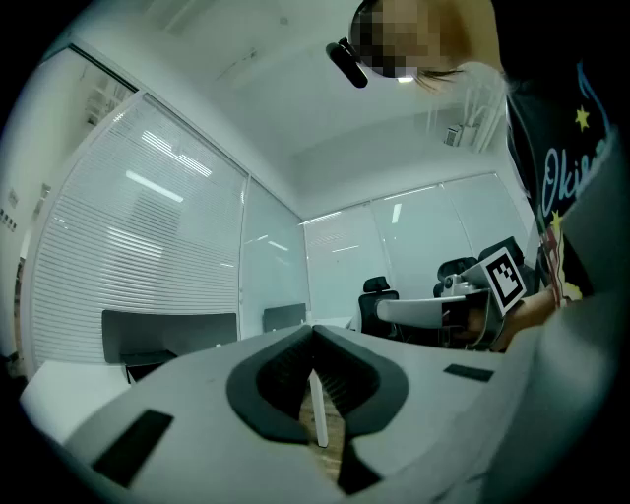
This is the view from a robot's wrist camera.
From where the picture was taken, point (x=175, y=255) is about 0.67 m away.
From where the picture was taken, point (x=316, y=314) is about 2.01 m away.
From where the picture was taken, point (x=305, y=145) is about 2.57 m away.
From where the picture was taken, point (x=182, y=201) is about 0.75 m away.
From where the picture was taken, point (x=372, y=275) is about 1.86 m away.
